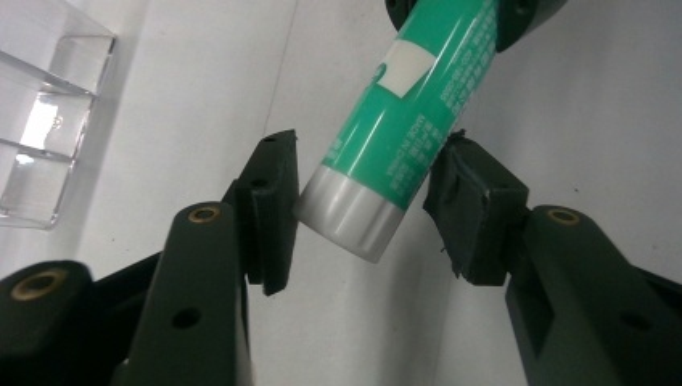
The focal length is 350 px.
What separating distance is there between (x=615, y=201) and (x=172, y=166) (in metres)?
0.189

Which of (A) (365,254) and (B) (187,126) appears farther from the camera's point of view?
(B) (187,126)

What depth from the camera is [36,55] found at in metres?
0.224

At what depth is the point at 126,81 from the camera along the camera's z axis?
207 mm

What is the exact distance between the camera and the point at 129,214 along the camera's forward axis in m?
0.184

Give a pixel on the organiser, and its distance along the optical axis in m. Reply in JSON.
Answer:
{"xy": [44, 121], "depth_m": 0.214}

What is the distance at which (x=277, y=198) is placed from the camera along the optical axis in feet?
0.253

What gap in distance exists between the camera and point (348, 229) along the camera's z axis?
0.081m

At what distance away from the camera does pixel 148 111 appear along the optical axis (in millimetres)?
195

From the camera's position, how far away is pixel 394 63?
0.273 feet

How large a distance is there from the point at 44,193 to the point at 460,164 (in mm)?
239

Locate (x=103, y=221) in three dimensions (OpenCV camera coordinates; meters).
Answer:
(-0.130, 0.015, 0.190)

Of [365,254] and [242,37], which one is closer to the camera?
[365,254]

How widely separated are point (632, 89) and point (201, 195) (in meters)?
0.178

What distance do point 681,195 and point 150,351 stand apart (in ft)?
0.475

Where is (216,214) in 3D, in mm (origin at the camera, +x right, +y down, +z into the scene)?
(-27, 5, 75)

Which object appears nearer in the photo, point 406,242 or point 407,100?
point 407,100

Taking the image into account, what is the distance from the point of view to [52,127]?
212mm
